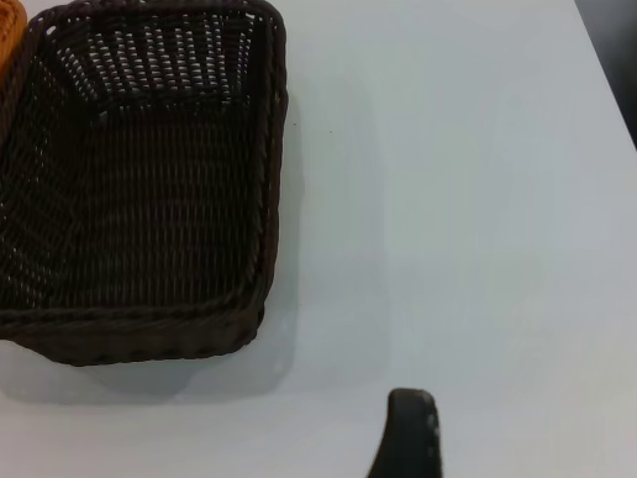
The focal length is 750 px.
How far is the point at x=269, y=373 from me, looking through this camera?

Roughly 0.513 metres.

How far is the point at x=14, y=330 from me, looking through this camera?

Roughly 0.440 metres.

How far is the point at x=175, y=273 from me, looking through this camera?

Roughly 0.558 metres.

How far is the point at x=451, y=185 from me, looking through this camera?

Roughly 0.603 metres.

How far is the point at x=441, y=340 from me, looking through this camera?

Roughly 0.522 metres.

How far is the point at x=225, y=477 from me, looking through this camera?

Roughly 0.472 metres.

